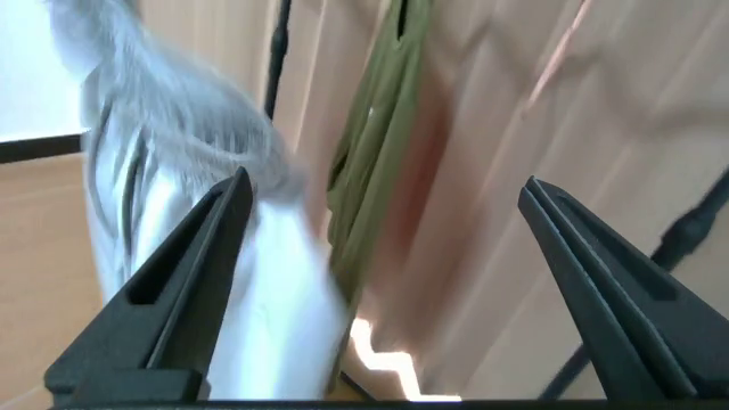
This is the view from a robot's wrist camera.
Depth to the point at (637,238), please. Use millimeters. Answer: ~598 millimeters
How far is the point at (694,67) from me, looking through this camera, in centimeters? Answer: ~47.5 centimeters
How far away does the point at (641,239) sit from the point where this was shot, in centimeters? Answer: ~59.4 centimeters
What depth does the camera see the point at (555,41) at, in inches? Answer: ~21.3 inches
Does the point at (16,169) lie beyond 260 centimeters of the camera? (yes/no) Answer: No
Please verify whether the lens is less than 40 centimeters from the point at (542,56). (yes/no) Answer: No
